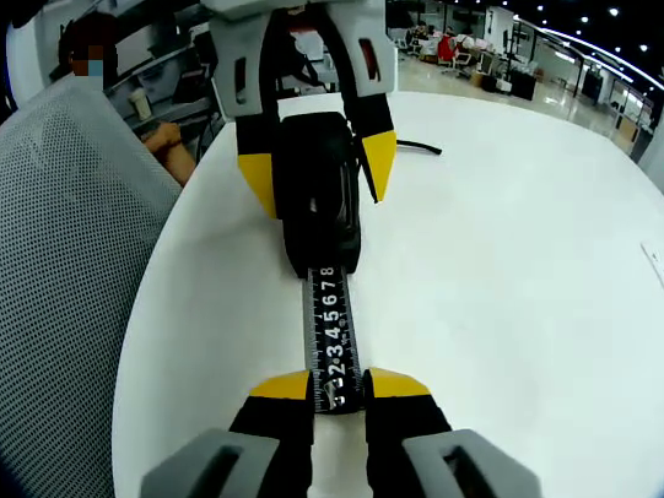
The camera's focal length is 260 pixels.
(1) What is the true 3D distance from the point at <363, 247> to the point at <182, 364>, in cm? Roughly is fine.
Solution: 15 centimetres
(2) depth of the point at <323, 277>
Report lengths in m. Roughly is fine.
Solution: Roughly 0.15 metres from the viewpoint.
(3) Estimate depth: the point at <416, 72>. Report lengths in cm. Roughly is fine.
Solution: Its depth is about 336 centimetres.
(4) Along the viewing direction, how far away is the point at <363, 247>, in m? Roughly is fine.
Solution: About 0.18 metres.
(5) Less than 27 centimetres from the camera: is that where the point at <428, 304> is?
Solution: yes
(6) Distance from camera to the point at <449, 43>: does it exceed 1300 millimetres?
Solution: yes
